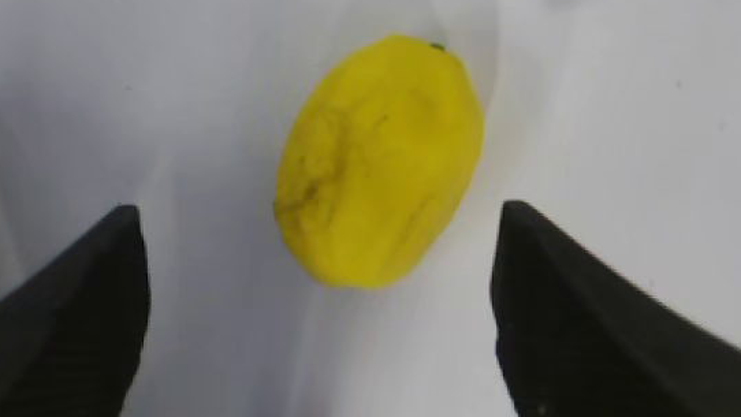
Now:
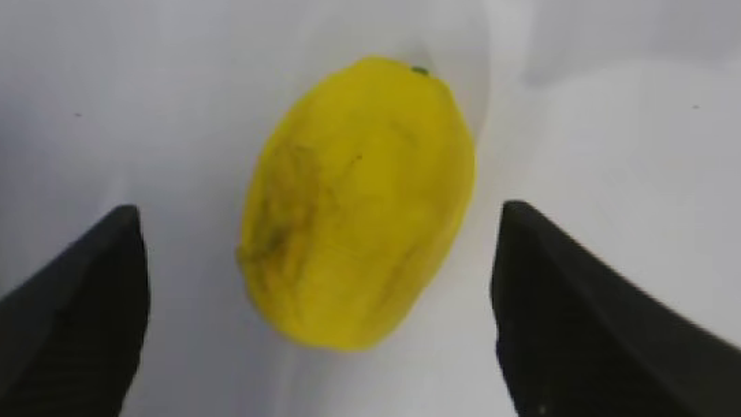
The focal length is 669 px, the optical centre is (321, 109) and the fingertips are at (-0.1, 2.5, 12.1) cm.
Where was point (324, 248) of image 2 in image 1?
[353, 195]
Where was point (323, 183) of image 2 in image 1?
[353, 140]
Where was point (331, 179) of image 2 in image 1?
[360, 136]
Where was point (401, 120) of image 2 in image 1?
[421, 89]
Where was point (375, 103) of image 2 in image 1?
[399, 75]
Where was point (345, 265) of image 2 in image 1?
[370, 211]
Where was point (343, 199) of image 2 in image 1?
[370, 153]
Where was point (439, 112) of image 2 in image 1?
[453, 84]
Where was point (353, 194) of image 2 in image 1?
[379, 149]
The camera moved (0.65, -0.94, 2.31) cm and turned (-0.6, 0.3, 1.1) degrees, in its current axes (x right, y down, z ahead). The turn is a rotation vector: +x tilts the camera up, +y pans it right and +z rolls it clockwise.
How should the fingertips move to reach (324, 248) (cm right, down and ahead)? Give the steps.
Match in image 1: (353, 195)
Lens distortion: small
With the camera's turn undone = (353, 195) rotated by (0.6, -0.3, -1.1) degrees = (351, 187)
Parallax in y = 187 − 248 = -61 px
Pixels from centre = 187 − 109 = 78 px
Depth = (focal length × move down − pixels from centre × move ahead) ÷ parallax = (669 × (-0.94) − 78 × 2.31) ÷ (-61) = (-628.86 − 180.18) ÷ (-61) = -809.04 ÷ (-61) = 13.3 cm
Right of the camera = (x − centre x) × depth ÷ focal length = (324 − 321) × 13.3 ÷ 669 = 0.1 cm
Down from the camera = (y − centre y) × depth ÷ focal length = (248 − 109) × 13.3 ÷ 669 = 2.8 cm
Offset = (right, down, depth) − fingertips = (0.1, 2.8, 13.3) − (-0.1, 2.5, 12.1) = (0.2, 0.3, 1.2) cm
Would the fingertips close on that exact spot? maybe
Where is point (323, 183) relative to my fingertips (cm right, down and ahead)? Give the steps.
Match in image 1: (353, 140)
Lens distortion: small
With the camera's turn undone = (353, 140) rotated by (0.6, -0.3, -1.1) degrees = (350, 132)
Parallax in y = 132 − 183 = -51 px
Pixels from centre = 132 − 109 = 23 px
Depth = (focal length × move down − pixels from centre × move ahead) ÷ parallax = (669 × (-0.94) − 23 × 2.31) ÷ (-51) = (-628.86 − 53.13) ÷ (-51) = -681.99 ÷ (-51) = 13.4 cm
Right of the camera = (x − centre x) × depth ÷ focal length = (323 − 321) × 13.4 ÷ 669 = 0.0 cm
Down from the camera = (y − centre y) × depth ÷ focal length = (183 − 109) × 13.4 ÷ 669 = 1.5 cm
Offset = (right, down, depth) − fingertips = (0.0, 1.5, 13.4) − (-0.1, 2.5, 12.1) = (0.1, -1.0, 1.3) cm
Would the fingertips close on that exact spot? no
